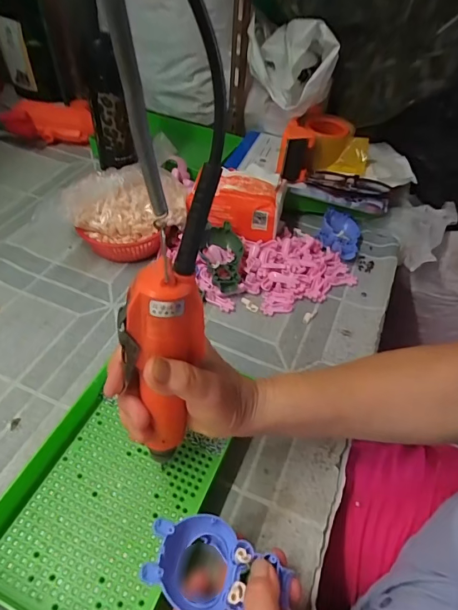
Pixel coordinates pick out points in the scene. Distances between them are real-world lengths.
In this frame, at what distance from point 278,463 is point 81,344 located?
0.848 ft

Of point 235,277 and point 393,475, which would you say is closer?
point 393,475

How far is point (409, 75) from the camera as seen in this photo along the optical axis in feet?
1.801

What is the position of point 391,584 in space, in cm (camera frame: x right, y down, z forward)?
(13.8, 23.9, 34.4)

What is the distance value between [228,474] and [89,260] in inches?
13.62

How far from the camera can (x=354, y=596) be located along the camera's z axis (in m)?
0.380

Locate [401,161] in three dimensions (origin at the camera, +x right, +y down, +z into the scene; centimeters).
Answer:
(27.3, -22.8, 63.9)

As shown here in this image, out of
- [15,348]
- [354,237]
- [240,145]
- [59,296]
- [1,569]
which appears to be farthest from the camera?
[240,145]

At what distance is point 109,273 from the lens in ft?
1.788

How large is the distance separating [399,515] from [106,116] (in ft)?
2.002

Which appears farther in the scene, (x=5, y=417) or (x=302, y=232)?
(x=302, y=232)

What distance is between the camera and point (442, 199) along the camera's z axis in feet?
2.097

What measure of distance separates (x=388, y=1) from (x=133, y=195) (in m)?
0.395

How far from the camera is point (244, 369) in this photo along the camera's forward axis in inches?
18.14

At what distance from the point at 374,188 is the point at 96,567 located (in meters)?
0.567

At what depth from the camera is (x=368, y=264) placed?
580mm

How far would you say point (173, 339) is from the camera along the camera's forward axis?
0.239 meters

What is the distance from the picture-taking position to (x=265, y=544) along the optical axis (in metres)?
0.337

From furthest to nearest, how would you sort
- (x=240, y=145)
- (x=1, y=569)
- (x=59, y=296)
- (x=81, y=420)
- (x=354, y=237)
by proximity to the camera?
(x=240, y=145), (x=354, y=237), (x=59, y=296), (x=81, y=420), (x=1, y=569)

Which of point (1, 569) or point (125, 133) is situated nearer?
point (1, 569)

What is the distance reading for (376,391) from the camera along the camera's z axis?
1.034 ft

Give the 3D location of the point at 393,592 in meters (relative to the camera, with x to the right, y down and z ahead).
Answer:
(0.138, 0.240, 0.336)

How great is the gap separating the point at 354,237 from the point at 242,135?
29.8 centimetres
